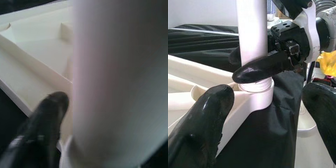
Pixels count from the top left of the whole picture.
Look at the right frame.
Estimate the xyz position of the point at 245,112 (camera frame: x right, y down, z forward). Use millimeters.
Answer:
(-11, 47, 238)

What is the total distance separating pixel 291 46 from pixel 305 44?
0.019 metres

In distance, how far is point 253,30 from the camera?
0.529 ft

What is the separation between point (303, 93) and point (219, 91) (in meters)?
0.057

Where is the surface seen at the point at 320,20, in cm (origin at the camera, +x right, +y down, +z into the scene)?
(8.8, -8.2, 18.0)

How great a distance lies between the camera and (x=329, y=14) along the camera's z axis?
0.174m

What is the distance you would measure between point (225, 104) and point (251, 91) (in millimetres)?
140

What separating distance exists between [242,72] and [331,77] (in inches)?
36.09

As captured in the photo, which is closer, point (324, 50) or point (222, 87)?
point (222, 87)

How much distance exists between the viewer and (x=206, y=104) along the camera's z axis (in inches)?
2.72

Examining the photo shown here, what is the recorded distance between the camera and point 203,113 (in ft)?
0.212

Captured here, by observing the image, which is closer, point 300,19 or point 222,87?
point 222,87

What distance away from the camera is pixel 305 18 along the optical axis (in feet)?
0.513

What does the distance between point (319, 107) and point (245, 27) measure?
12.2 cm

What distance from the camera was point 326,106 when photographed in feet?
0.242

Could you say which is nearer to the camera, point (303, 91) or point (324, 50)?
point (303, 91)

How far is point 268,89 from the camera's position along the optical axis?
0.777 ft

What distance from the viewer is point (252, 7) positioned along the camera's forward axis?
0.502 feet

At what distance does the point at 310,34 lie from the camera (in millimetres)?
164

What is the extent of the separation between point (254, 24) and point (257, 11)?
0.013 meters

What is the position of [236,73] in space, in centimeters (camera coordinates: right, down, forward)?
(-1.9, -1.2, 17.4)
